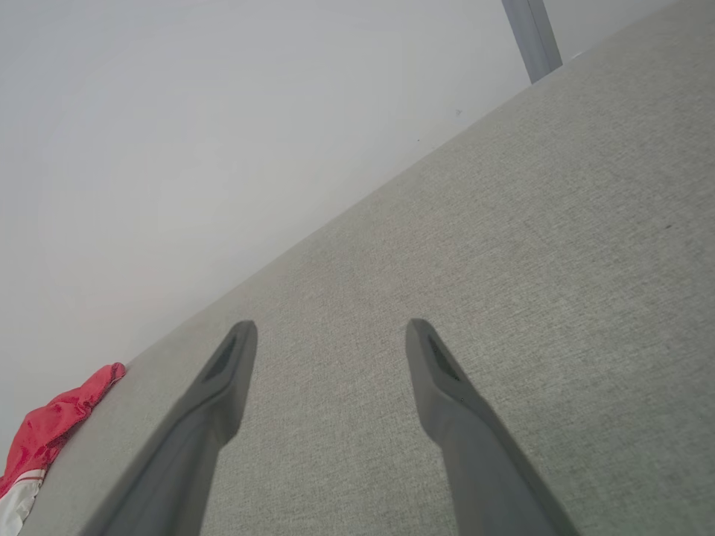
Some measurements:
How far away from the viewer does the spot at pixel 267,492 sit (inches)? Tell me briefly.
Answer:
Maybe 8.8 inches.
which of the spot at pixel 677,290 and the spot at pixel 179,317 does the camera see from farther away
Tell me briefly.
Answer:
The spot at pixel 179,317 is farther.
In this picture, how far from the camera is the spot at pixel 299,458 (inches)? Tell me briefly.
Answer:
It's roughly 8.9 inches from the lens.
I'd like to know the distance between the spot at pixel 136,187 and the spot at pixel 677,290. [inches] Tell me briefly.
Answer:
About 24.9 inches apart.
